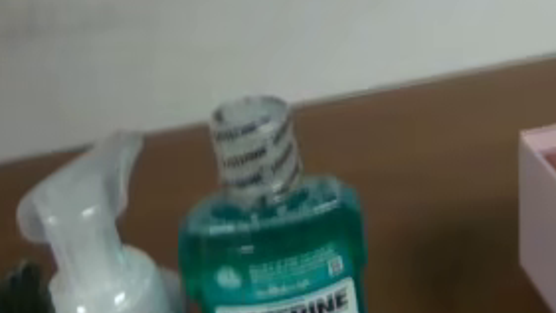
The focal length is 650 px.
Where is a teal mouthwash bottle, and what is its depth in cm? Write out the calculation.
Position in the image: (274, 232)
Endpoints: (184, 276), (362, 253)
Apparent span = √((362 - 184)² + (276 - 253)²) = 179 px
Physical span ≈ 7.1 cm
Distance = focal length · physical span / apparent span = 650 · 7.1 / 179 = 25.8 cm
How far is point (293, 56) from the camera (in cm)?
64.0
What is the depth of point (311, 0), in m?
0.623
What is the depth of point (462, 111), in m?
0.604
